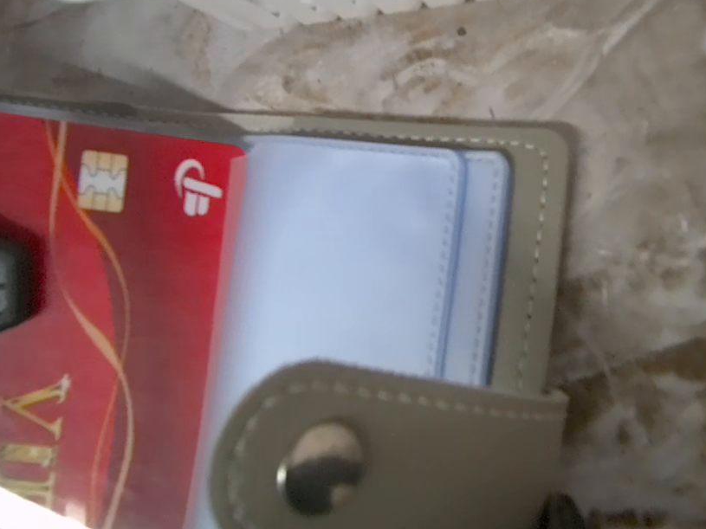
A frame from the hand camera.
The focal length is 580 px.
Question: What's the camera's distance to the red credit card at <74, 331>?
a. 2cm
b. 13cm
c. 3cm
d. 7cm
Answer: b. 13cm

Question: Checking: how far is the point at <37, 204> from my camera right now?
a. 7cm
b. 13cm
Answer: b. 13cm

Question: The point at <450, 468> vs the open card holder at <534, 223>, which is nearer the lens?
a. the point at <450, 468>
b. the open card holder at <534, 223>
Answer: a. the point at <450, 468>

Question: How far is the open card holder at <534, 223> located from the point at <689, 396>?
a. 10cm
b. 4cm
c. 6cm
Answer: b. 4cm

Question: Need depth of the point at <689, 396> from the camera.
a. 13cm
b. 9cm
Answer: b. 9cm

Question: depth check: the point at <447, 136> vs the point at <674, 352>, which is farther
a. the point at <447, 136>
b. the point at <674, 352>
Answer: a. the point at <447, 136>

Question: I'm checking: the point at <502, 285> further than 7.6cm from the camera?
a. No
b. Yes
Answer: b. Yes

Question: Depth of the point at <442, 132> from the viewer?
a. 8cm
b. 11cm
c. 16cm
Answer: b. 11cm

